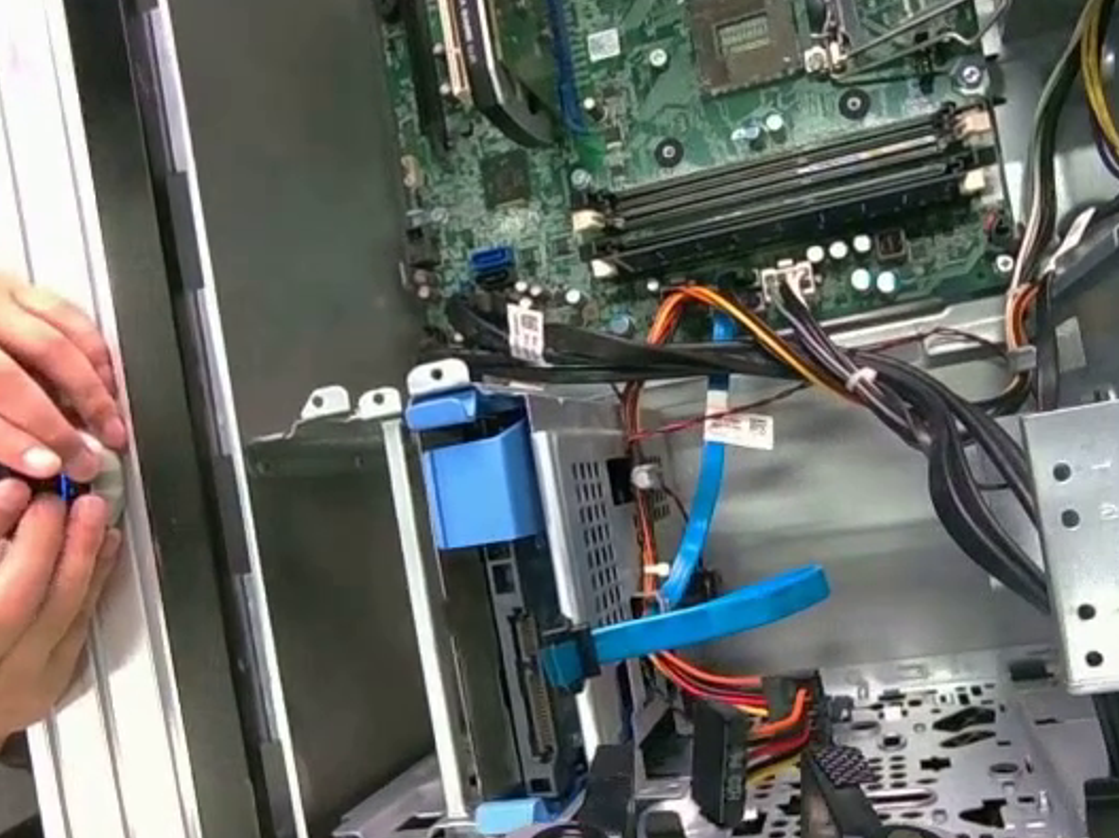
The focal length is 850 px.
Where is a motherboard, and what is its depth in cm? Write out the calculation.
Location: (633, 119)
Endpoints: (400, 138), (994, 138)
Size in pixels = 994 - 400 = 594 px
Actual size ≈ 24.9 cm
Depth = focal length · actual size / size in pixels = 850 · 24.9 / 594 = 35.6 cm
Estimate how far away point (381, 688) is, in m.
0.292
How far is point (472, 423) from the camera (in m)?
0.225
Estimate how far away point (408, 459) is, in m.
0.225
